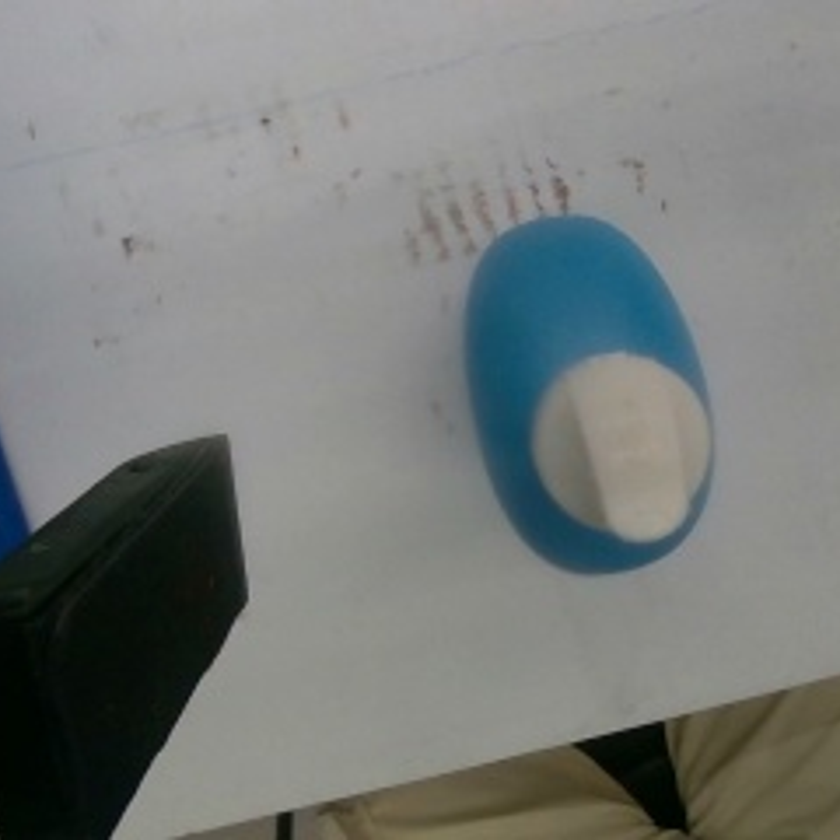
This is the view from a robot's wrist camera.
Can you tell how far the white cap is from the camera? 0.137 m
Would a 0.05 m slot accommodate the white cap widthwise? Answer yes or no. yes
